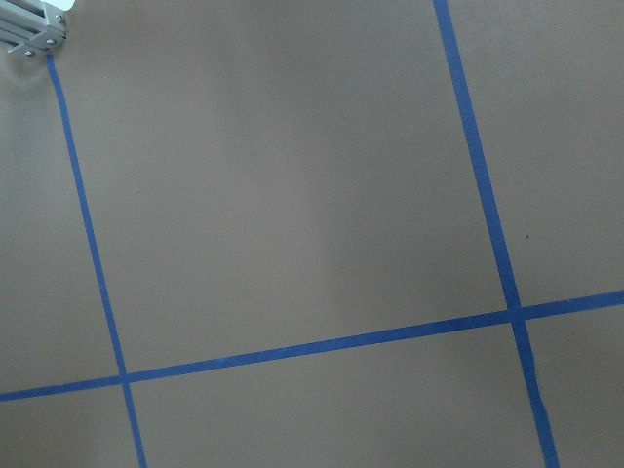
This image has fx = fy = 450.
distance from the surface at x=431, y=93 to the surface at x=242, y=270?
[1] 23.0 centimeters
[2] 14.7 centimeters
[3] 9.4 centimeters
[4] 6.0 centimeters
[1] 23.0 centimeters
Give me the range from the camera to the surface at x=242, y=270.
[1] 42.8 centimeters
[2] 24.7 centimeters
[1] 42.8 centimeters
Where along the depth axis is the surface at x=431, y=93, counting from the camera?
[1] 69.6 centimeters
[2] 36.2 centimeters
[2] 36.2 centimeters
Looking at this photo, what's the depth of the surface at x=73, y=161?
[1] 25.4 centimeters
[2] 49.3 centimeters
[2] 49.3 centimeters
